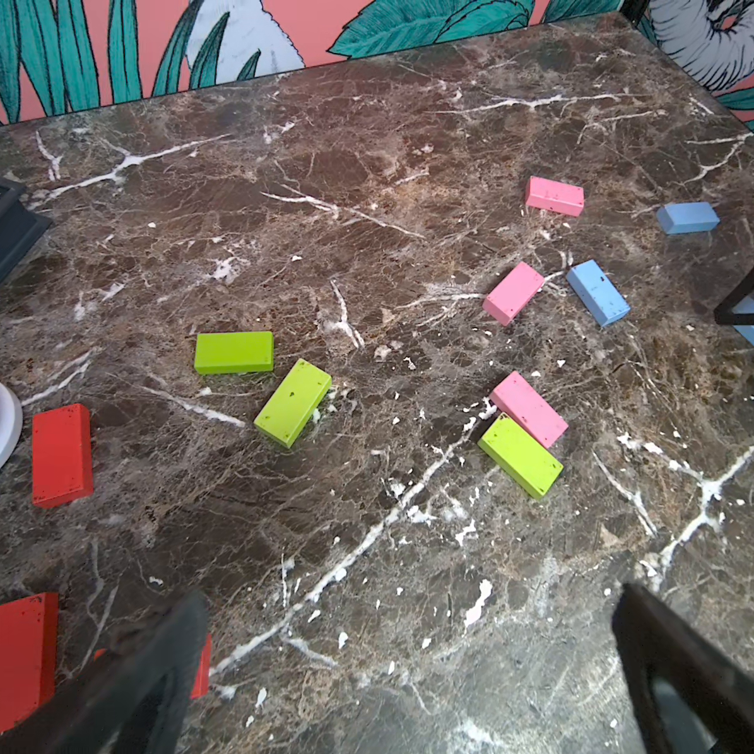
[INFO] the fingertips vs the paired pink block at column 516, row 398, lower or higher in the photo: lower
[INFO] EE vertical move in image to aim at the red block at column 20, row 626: down
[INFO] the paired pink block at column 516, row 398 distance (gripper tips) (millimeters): 270
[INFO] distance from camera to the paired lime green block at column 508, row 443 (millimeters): 330
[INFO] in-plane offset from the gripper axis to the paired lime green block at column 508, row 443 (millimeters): right: 79 and down: 111
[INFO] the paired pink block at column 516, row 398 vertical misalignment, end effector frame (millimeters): down: 90
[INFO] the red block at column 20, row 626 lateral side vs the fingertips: left
